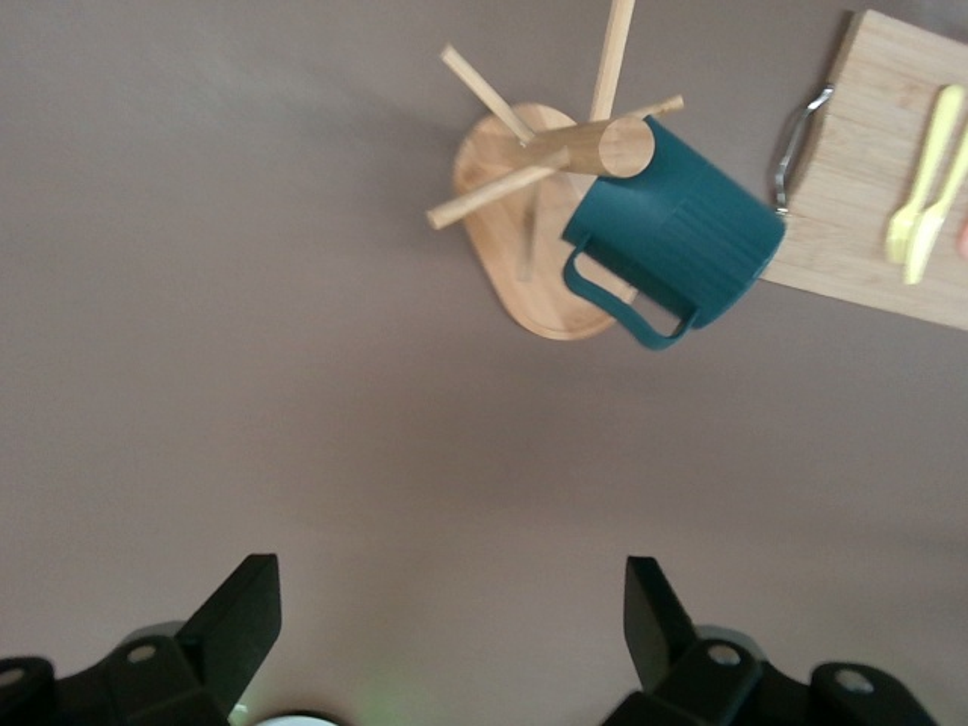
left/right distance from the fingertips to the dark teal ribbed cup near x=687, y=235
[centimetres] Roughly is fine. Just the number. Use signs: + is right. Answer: 11
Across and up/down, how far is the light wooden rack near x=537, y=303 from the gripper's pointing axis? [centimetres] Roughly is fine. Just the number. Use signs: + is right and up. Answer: 6, 9
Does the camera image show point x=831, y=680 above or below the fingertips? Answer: below
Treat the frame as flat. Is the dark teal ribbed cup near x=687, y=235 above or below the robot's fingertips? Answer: above
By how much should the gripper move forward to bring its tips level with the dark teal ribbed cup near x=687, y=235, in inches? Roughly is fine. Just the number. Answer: 5
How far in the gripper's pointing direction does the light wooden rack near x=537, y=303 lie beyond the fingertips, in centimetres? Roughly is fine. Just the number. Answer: 40
